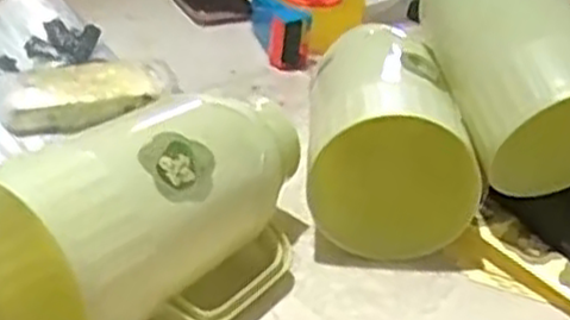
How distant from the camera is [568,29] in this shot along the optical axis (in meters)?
0.702

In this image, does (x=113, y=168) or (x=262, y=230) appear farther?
(x=262, y=230)

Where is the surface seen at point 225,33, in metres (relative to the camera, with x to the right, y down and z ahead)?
(-0.076, -0.163, 1.148)

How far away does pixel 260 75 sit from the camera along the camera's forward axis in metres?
1.033

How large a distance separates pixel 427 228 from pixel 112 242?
0.277 m

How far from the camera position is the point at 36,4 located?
99.0 cm

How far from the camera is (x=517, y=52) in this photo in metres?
0.677

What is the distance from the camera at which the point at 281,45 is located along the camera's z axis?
1055 mm

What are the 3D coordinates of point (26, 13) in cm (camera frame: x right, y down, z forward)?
(-27.6, -15.8, 98.0)

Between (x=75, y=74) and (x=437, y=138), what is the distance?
14.72 inches

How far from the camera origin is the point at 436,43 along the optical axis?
0.785 m

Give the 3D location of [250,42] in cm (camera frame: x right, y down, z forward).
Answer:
(-4.3, -14.9, 112.1)

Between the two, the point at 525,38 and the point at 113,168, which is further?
the point at 525,38

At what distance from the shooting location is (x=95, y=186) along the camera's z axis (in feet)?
1.899

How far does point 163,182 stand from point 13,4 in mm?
486

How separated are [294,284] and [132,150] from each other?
185 millimetres

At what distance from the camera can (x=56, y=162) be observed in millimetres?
576

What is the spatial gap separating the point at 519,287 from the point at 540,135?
0.413 feet

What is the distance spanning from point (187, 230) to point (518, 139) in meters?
0.277

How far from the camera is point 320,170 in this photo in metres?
0.686
